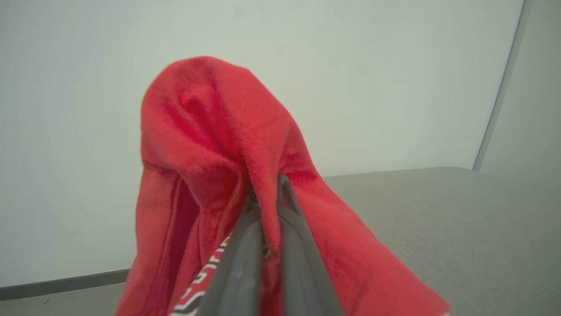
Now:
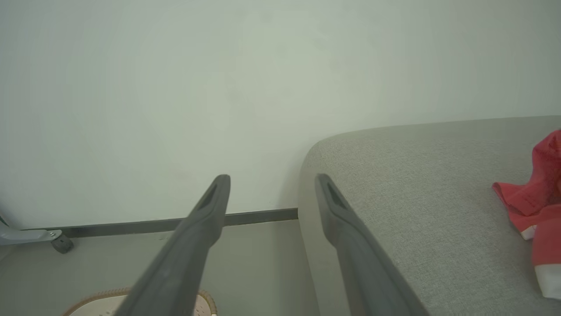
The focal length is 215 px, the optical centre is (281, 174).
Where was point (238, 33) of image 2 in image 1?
[130, 109]
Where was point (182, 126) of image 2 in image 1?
[71, 182]
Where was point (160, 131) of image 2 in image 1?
[47, 185]
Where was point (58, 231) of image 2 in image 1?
out of view
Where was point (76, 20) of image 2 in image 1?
out of view
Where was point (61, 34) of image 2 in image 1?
out of view
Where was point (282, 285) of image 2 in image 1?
out of view
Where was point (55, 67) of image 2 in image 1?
out of view
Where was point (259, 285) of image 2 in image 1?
out of view
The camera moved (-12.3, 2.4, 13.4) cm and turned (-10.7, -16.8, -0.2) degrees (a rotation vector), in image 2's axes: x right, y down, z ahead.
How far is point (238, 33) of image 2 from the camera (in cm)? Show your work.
Same point in image 1: (130, 109)
Lens distortion: small
Without the rotation = (130, 109) rotated by (10.7, 16.8, 0.2) degrees = (203, 75)
Disparity in y = 75 - 33 = 42 px
Pixels from centre = 75 - 174 = -99 px
Depth = (focal length · move down - pixels from centre · move ahead) / disparity = (215 · 2.4 - (-99) · 13.4) / 42 = (516 - (-1326.6)) / 42 = 1842.6 / 42 = 43.9 cm
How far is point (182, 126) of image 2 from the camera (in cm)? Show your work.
Same point in image 1: (71, 182)
Lens distortion: too large to triangulate
Depth ≈ 53.0 cm
